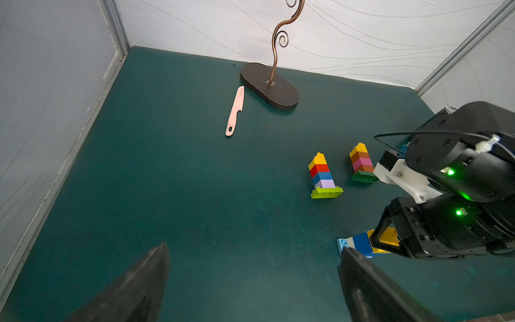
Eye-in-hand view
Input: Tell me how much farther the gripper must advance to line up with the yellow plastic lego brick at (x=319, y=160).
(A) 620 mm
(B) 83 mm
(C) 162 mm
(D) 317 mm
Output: (D)
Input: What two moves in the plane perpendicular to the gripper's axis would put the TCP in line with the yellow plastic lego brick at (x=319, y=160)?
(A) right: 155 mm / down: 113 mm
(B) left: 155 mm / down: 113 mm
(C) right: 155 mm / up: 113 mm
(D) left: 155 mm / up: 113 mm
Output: (A)
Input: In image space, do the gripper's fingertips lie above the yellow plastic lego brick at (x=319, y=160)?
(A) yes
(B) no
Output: (B)
